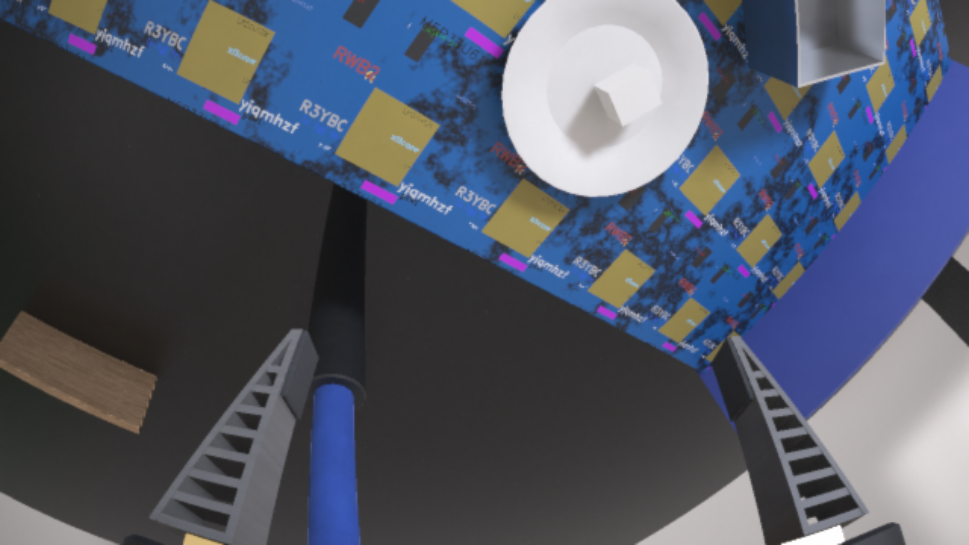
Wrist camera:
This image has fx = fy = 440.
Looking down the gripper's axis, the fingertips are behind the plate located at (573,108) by 13.6 inches.
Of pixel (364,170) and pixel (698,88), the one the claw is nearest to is pixel (364,170).
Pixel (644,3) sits 13.5 inches from the camera.
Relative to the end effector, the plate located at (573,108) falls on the right.
